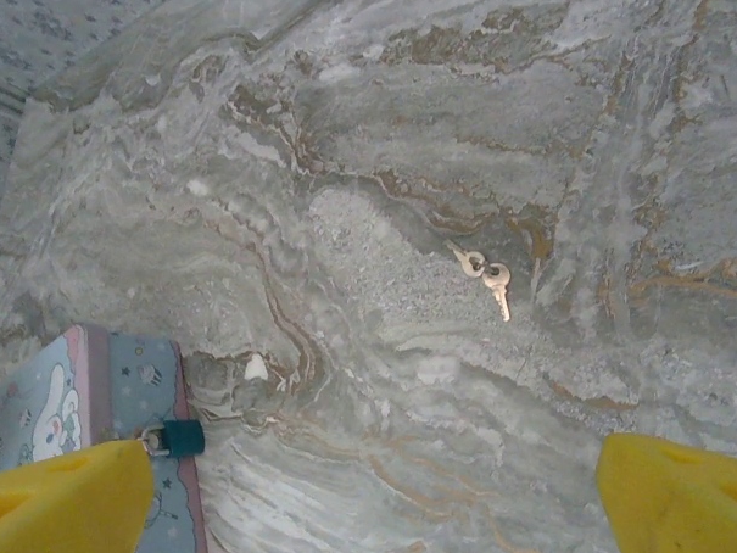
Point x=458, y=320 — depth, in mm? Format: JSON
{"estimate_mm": 252}

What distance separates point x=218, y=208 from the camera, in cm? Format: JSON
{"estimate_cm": 38.8}

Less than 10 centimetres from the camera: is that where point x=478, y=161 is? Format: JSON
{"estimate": false}

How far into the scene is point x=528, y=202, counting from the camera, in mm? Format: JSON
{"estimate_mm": 247}

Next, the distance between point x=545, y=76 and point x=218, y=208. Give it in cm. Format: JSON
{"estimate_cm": 26.0}

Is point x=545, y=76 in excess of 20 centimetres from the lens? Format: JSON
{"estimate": true}

